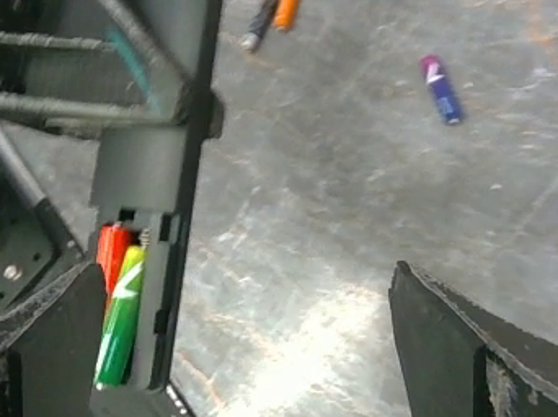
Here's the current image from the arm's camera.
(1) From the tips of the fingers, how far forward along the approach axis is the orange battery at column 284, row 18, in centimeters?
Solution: 28.1 cm
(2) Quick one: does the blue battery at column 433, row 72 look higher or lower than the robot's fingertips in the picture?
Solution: higher
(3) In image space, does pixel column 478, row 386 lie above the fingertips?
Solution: no
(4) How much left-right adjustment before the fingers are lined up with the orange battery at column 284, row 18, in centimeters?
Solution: right 2.6 cm
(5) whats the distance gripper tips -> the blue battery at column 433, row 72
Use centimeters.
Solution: 26.0 cm
